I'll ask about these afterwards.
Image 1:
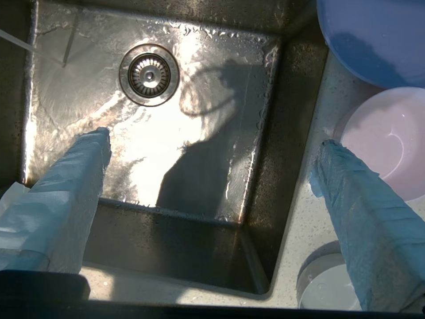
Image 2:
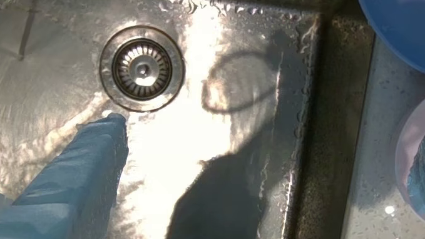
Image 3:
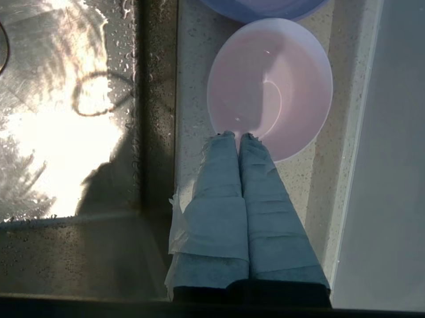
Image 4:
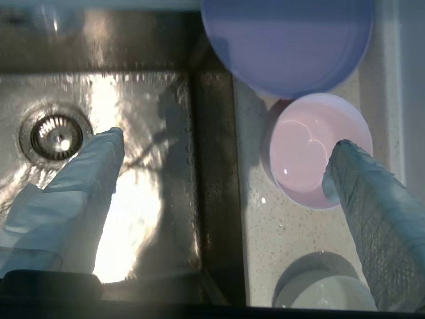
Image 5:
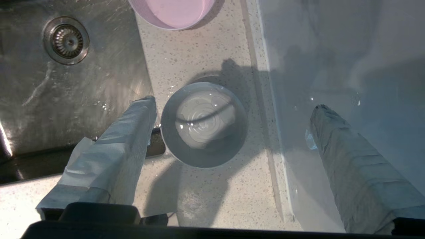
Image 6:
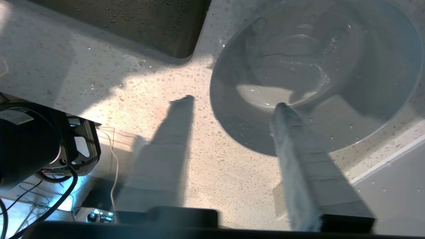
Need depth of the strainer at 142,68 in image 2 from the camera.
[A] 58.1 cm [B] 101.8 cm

[A]

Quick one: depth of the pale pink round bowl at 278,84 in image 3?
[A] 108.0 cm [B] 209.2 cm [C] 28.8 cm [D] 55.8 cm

[C]

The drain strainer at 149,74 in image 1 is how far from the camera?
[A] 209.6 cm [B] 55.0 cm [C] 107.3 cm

[B]

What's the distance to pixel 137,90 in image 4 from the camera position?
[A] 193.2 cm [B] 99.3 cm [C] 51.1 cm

[C]

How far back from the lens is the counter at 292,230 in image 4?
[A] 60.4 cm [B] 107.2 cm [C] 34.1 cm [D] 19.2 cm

[C]

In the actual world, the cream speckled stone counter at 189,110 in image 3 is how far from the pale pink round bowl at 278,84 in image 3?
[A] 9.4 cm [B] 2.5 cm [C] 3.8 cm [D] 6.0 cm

[A]

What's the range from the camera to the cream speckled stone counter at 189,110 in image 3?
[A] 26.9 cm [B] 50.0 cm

[A]

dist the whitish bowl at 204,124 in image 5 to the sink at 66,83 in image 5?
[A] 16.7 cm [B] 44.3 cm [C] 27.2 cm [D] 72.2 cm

[B]

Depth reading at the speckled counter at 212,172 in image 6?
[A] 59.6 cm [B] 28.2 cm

[B]

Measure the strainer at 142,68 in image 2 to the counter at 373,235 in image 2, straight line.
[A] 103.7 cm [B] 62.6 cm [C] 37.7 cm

[C]

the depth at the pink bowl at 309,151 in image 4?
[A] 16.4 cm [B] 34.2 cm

[B]

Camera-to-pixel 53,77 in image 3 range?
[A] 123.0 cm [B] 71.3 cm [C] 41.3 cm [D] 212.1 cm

[C]

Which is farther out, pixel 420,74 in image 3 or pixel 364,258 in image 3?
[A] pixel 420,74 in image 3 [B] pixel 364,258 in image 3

[B]

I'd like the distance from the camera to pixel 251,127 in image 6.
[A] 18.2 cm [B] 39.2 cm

[A]

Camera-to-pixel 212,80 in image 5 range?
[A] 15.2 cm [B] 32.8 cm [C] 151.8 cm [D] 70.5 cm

[B]

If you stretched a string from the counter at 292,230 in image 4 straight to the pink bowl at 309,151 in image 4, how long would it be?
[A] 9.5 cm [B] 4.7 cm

[A]

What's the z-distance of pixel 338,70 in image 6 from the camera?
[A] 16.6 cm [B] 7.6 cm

[A]

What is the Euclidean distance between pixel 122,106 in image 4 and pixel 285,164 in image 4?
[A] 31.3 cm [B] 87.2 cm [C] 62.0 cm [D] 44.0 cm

[A]

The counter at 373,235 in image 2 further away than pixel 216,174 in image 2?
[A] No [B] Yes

[A]

